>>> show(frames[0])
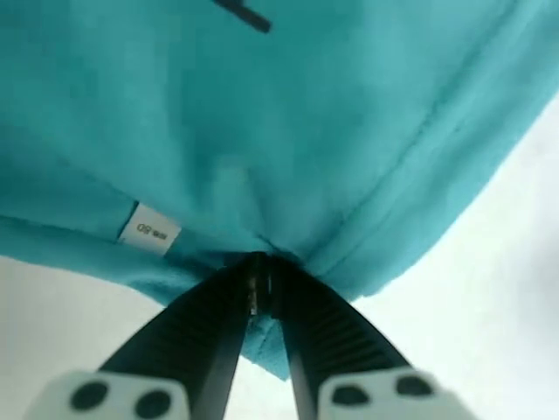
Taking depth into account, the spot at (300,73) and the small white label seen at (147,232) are 6.7 cm apart.
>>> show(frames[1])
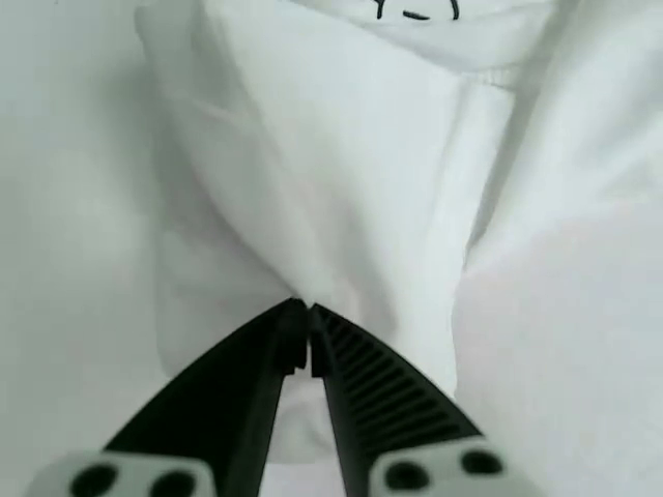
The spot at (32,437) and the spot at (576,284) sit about 23.6 cm from each other.
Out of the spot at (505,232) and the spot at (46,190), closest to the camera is the spot at (505,232).
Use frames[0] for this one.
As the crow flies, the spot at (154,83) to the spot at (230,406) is 11.7 cm.
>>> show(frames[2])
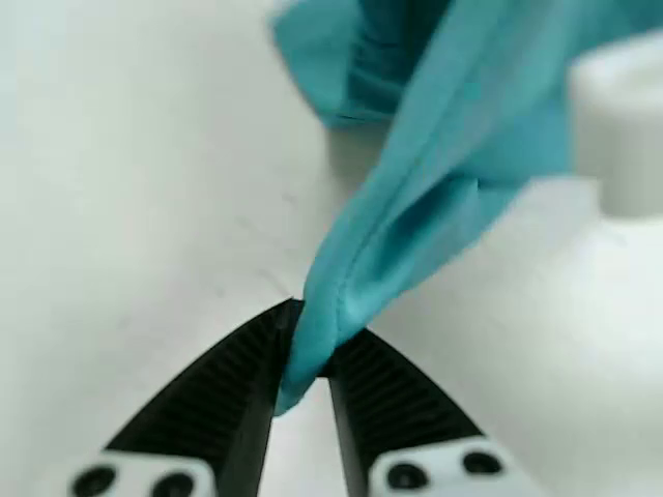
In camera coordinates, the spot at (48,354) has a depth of 30.7 cm.
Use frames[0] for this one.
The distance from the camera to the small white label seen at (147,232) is 12.4 cm.
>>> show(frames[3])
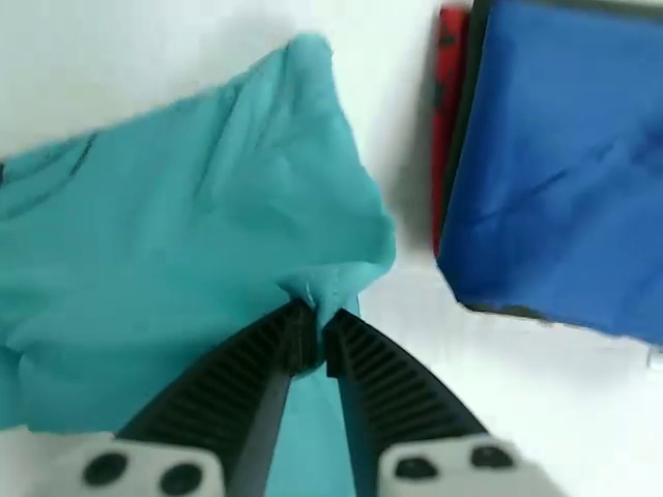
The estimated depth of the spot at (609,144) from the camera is 18.6 cm.
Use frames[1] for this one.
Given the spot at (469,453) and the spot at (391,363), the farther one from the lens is the spot at (391,363).
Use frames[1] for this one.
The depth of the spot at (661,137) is 15.1 cm.
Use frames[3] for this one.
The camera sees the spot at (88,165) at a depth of 22.8 cm.
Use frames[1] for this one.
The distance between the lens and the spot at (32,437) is 21.0 cm.
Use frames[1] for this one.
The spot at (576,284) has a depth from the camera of 16.6 cm.
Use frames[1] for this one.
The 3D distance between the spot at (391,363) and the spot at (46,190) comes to 16.8 cm.
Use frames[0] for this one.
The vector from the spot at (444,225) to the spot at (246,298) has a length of 6.7 cm.
